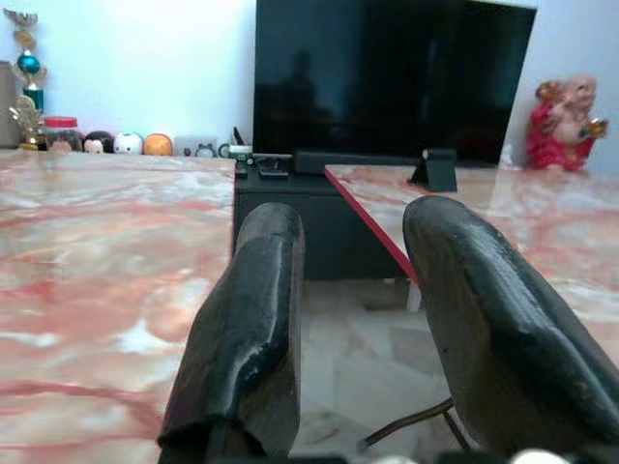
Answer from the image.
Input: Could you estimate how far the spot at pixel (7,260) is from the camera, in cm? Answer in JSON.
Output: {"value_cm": 37.3}
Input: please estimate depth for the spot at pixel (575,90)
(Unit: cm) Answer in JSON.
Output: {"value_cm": 148.6}
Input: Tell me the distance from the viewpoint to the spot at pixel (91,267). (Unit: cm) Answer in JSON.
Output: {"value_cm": 36.9}
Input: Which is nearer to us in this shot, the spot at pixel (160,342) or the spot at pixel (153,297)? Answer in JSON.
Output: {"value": "spot at pixel (160,342)"}
